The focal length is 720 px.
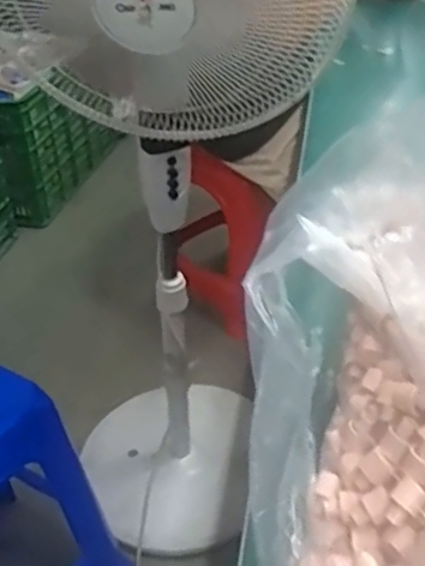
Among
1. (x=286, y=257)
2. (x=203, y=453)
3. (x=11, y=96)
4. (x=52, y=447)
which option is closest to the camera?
(x=286, y=257)

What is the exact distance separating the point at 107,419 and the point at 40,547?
10.73 inches

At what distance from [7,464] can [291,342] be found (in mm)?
632

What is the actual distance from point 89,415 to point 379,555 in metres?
1.35

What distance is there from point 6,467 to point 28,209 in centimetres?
132.6

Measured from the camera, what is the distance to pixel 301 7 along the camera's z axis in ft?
2.18

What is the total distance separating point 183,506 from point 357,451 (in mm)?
978

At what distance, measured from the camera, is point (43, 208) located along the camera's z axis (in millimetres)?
2179

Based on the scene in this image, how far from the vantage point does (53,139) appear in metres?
2.19

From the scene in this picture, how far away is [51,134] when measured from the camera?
2165 millimetres

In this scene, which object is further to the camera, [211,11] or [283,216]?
[211,11]

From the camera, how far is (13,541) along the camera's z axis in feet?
4.28

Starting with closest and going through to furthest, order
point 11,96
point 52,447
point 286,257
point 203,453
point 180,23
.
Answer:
point 286,257
point 180,23
point 52,447
point 203,453
point 11,96

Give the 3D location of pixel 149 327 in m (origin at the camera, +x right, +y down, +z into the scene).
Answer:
(-0.148, 0.104, 1.696)

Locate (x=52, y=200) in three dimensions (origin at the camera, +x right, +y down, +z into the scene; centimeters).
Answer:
(-51.1, -26.3, 227.8)

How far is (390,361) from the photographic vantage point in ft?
1.28

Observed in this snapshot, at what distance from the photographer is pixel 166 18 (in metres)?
0.69

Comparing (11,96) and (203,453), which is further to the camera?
(11,96)

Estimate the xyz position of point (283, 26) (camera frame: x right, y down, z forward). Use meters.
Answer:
(0.070, -0.252, 0.686)

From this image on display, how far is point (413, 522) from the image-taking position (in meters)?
0.34

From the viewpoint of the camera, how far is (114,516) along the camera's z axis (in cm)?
128.9

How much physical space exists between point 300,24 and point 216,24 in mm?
396

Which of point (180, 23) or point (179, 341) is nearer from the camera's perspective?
point (180, 23)
